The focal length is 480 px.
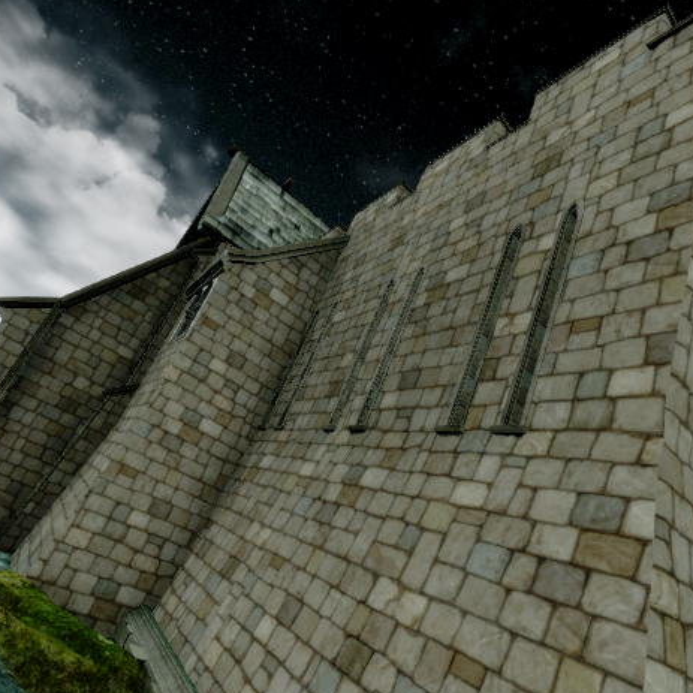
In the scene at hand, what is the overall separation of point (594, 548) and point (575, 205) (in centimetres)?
495

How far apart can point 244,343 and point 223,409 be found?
176 centimetres

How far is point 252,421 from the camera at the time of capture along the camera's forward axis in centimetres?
1205

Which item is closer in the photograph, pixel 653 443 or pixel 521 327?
pixel 653 443

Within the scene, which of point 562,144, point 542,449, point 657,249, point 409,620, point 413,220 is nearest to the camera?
point 409,620

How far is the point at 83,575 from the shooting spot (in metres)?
9.10

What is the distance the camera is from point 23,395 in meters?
12.9

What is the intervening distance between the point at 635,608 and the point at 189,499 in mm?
9411

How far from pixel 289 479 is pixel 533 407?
4973 mm

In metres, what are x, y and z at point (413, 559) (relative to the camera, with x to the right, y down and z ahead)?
(0.77, 2.44, 5.33)

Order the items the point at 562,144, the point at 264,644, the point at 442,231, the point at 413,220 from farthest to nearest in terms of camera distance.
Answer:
the point at 413,220 > the point at 442,231 > the point at 562,144 > the point at 264,644

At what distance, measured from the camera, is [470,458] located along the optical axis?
582 centimetres

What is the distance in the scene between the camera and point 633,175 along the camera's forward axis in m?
6.43

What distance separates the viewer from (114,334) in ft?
47.1

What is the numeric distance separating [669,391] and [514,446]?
1.64 metres

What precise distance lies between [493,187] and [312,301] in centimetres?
593

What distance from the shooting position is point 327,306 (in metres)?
12.8

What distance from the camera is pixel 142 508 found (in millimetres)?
10104

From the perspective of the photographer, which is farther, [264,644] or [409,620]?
[264,644]

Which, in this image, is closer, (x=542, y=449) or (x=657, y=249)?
(x=542, y=449)

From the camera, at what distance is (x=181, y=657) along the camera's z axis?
7287mm

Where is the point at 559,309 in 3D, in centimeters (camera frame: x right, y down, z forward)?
(270, -46, 616)

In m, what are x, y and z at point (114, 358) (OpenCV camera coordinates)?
(-6.95, 0.40, 14.24)
